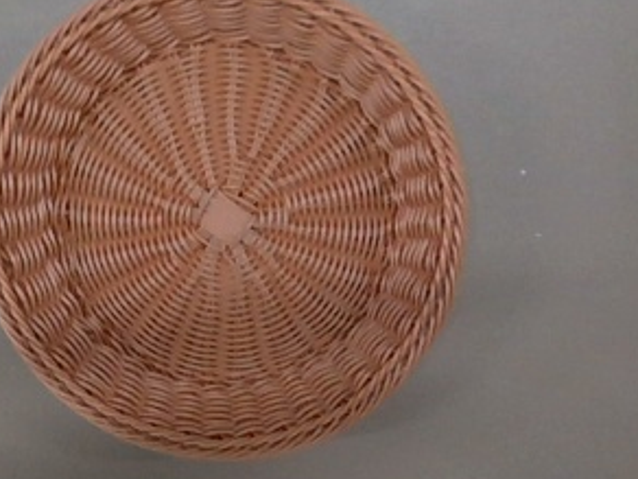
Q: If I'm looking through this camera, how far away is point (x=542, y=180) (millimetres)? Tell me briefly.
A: Around 569 mm.
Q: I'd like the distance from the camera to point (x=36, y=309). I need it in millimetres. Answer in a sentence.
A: The camera is 519 mm from point (x=36, y=309).
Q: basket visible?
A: yes
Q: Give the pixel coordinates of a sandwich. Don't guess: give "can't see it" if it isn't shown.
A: can't see it
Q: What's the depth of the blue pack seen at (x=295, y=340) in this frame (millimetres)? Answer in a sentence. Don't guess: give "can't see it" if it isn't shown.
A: can't see it
